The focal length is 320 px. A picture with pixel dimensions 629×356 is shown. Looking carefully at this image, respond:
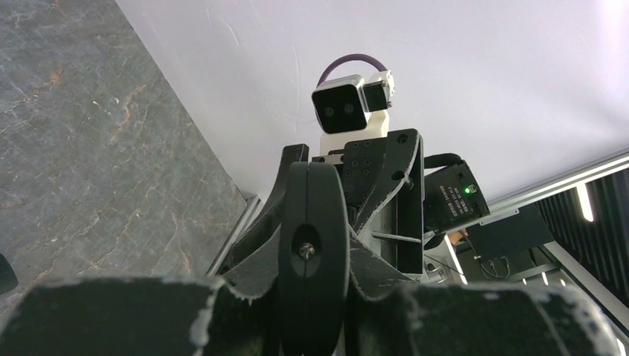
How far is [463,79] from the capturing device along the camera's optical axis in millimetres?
715

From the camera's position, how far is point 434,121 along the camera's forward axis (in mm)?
758

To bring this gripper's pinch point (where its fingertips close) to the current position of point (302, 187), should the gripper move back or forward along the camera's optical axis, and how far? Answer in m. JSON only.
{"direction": "back", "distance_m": 0.071}

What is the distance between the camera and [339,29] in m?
0.694

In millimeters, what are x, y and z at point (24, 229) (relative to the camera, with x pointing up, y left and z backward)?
(-54, 308, -330)

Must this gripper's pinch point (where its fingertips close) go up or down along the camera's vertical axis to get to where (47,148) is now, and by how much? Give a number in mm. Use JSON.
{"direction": "up", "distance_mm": 56}

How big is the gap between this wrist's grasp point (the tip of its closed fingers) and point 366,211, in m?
0.041

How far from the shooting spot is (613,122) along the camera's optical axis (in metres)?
0.727

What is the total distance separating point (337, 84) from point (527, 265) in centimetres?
463.0

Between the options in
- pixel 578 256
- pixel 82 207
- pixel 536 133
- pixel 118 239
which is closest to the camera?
pixel 82 207

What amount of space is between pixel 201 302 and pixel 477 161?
85.8cm

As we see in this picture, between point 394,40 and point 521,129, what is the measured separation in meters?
0.370

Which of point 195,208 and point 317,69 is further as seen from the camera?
point 317,69

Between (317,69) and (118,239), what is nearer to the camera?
(118,239)

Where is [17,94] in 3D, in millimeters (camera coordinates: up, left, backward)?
(101, 366, -383)

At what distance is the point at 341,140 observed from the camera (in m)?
0.277

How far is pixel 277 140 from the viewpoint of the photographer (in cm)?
79.9

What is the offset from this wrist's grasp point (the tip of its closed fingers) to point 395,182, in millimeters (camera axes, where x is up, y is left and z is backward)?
(17, -50, -51)

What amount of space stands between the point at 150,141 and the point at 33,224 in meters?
0.255

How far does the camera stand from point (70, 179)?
0.399 m

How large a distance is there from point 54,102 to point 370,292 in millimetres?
527

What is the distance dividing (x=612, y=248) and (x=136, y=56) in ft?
13.379

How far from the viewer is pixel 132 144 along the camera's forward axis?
0.523m

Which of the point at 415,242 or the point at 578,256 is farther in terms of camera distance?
the point at 578,256

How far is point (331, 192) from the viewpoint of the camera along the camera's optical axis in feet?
0.254

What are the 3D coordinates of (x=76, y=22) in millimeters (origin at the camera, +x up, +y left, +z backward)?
(256, 400, -520)

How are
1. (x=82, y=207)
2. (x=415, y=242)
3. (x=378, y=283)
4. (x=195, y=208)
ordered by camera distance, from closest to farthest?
(x=378, y=283), (x=415, y=242), (x=82, y=207), (x=195, y=208)
